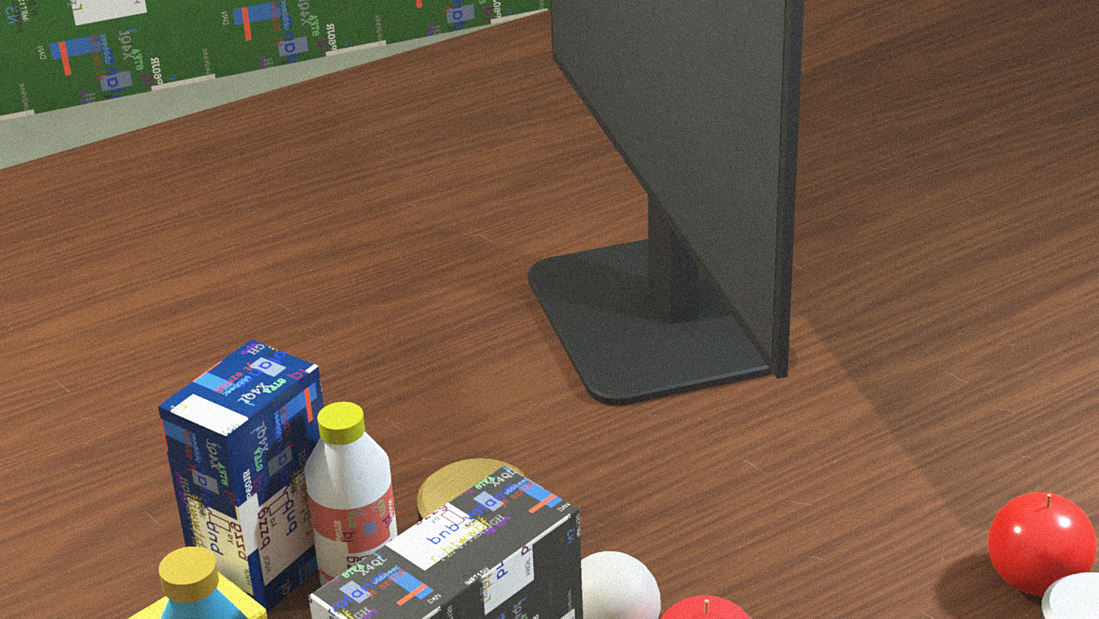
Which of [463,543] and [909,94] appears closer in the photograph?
[463,543]

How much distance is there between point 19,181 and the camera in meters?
1.75

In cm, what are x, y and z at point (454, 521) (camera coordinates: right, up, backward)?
(-5.2, -11.6, -98.7)

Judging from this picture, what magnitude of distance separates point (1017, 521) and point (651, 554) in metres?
0.25

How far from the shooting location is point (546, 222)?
165.3cm

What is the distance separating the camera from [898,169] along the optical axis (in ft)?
5.61

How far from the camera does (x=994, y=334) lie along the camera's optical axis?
1.48 m

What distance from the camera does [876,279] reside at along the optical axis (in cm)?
155.2

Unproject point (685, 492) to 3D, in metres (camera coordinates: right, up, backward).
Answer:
(0.100, -0.135, -1.321)

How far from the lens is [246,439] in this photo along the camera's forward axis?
3.789 ft

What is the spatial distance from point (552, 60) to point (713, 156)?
69.6 cm

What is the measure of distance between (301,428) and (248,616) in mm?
128

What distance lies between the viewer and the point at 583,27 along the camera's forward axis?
153.7cm

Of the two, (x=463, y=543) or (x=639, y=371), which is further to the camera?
(x=639, y=371)

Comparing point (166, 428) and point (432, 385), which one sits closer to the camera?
point (166, 428)

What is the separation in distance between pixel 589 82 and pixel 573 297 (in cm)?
18.9

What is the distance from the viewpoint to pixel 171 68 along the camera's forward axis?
343.1cm
